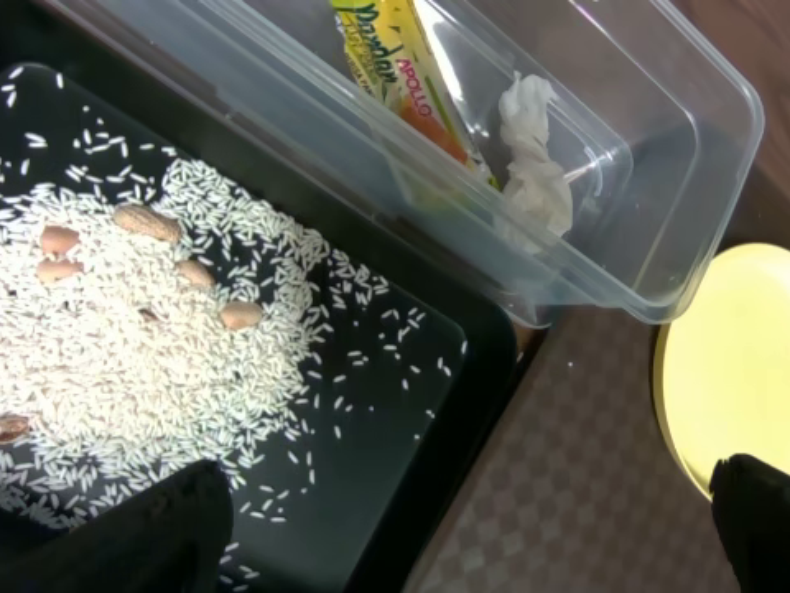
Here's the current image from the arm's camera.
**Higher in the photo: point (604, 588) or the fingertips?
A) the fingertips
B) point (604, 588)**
A) the fingertips

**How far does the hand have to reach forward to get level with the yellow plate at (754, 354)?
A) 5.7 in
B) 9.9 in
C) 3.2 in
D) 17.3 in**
B) 9.9 in

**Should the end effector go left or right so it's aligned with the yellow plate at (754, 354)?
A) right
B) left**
A) right

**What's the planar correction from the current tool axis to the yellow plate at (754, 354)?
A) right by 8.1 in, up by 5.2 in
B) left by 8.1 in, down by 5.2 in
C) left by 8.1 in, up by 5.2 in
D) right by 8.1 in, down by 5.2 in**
D) right by 8.1 in, down by 5.2 in

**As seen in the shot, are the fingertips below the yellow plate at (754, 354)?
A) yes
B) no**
A) yes

